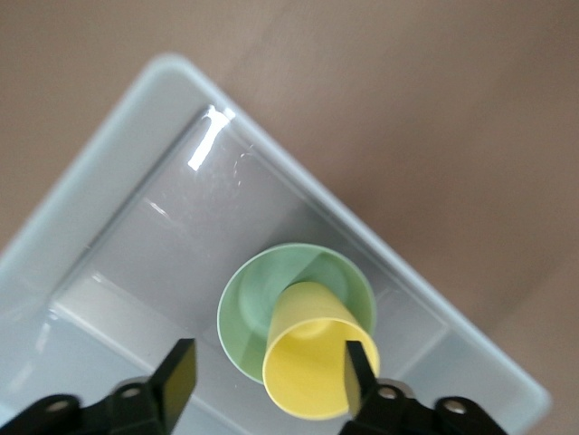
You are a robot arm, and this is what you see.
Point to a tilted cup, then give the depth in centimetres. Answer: [312, 363], 27 cm
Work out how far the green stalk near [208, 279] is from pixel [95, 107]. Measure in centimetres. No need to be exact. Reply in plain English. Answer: This photo doesn't show any green stalk.
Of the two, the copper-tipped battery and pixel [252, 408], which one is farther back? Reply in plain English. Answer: This image doesn't seem to have a copper-tipped battery in it.
